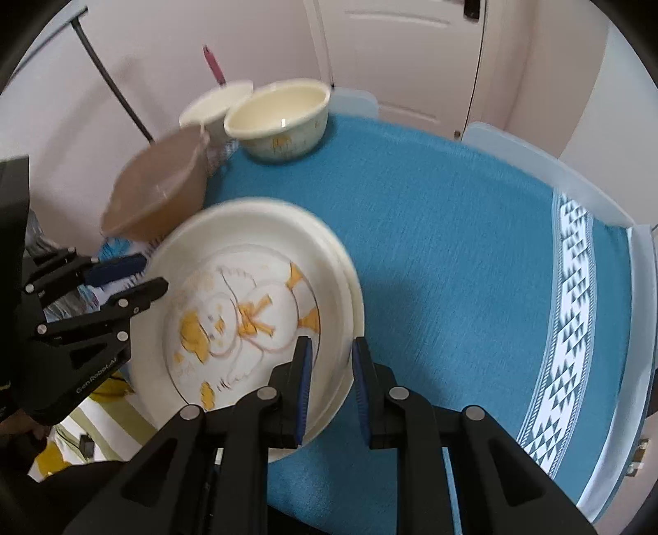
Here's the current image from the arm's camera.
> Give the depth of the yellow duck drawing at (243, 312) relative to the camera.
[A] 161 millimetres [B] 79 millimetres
[A]
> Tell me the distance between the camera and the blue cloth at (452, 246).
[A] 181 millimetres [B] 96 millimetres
[A]
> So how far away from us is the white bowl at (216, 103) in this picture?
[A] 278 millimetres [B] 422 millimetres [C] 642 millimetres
[A]
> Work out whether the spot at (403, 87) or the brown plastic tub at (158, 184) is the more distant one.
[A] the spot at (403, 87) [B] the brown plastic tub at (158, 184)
[A]
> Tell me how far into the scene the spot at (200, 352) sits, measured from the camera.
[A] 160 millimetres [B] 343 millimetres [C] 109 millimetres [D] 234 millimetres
[A]
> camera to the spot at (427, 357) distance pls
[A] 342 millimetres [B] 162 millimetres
[B]
